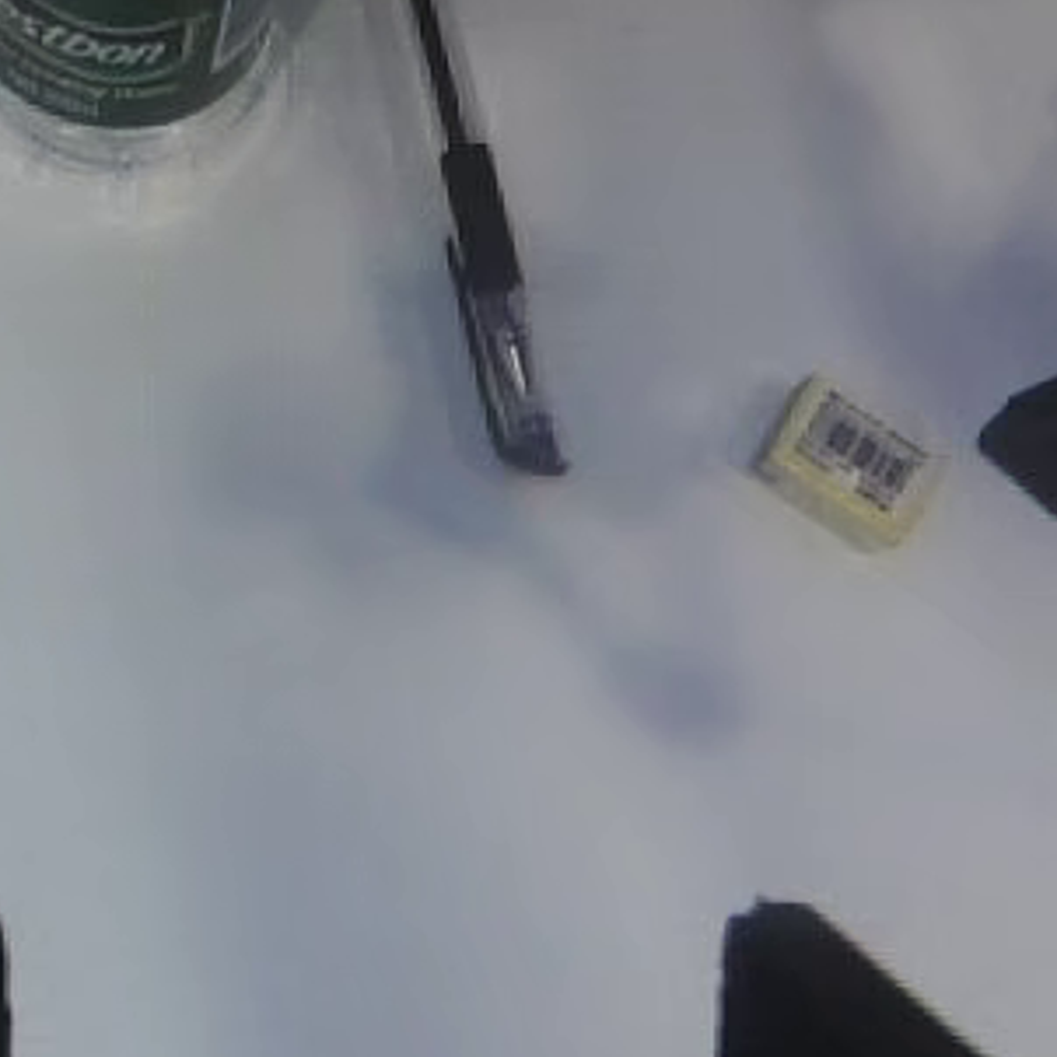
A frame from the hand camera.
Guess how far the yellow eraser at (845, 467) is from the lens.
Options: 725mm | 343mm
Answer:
343mm
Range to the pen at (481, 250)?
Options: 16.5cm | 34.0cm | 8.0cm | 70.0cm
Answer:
34.0cm
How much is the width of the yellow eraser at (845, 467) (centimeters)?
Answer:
2.3cm.
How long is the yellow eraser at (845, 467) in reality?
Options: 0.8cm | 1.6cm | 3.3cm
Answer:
3.3cm
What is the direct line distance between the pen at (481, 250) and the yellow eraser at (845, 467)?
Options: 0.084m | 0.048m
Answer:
0.084m
